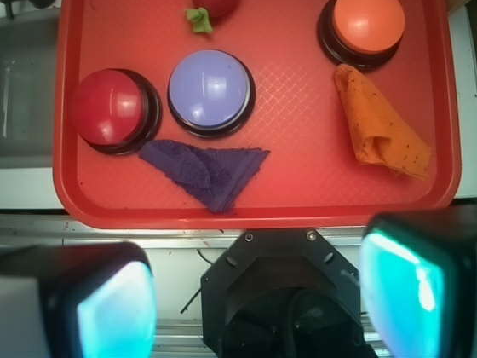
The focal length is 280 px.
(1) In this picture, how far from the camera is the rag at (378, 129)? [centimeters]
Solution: Around 22.7 cm.
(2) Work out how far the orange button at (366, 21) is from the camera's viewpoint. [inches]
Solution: Around 10.4 in.
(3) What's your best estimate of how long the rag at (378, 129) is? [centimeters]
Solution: Around 11.2 cm.
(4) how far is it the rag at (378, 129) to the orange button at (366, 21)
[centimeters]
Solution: Around 11.4 cm.
